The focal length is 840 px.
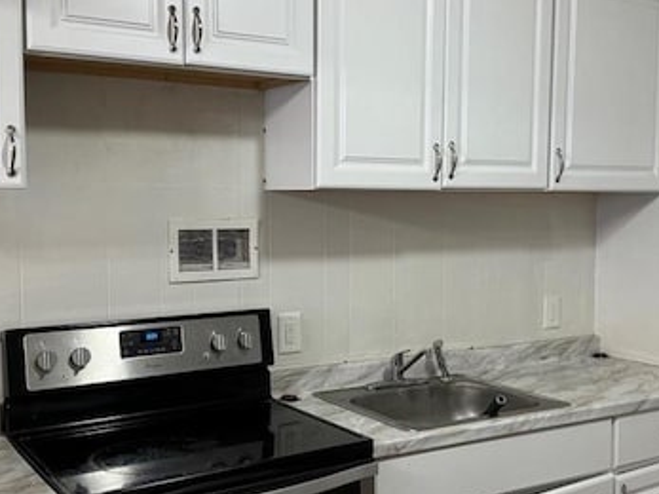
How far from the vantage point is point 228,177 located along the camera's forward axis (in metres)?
2.37

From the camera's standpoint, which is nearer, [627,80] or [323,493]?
[323,493]

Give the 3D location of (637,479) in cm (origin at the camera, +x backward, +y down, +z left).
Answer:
(-244, 69, -91)

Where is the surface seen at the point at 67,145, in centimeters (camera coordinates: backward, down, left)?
(-215, -25, 65)

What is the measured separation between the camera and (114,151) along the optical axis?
2.20m

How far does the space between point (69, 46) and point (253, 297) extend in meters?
0.89

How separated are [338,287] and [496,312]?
25.8 inches

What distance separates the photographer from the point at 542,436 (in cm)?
225

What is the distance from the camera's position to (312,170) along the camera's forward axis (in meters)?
2.16

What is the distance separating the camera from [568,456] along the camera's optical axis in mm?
2304

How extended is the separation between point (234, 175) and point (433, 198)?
716 millimetres

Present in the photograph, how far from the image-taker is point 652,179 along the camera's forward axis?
2.83 metres

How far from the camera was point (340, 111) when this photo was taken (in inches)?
85.9

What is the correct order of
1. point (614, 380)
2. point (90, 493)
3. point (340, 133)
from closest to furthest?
point (90, 493) → point (340, 133) → point (614, 380)

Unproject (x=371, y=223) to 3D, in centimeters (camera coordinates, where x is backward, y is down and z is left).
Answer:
(-263, -7, -13)

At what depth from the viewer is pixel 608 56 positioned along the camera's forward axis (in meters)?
2.67

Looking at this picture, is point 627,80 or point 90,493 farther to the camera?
point 627,80

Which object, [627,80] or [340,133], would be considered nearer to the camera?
[340,133]

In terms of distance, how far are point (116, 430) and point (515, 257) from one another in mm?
1520

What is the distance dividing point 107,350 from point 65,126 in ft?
1.87

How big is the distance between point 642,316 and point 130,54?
6.63 feet

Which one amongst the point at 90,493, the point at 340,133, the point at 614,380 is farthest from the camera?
the point at 614,380

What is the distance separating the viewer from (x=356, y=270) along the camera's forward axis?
2604mm
